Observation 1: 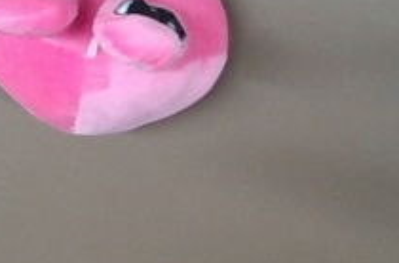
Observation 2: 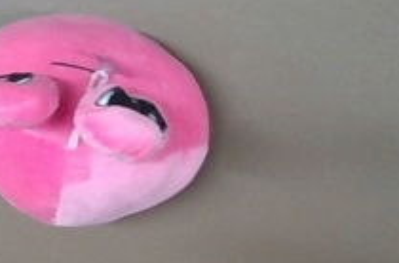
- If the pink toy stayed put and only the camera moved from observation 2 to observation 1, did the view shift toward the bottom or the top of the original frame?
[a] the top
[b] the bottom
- [b] the bottom
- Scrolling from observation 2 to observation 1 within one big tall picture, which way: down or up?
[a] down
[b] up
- [a] down
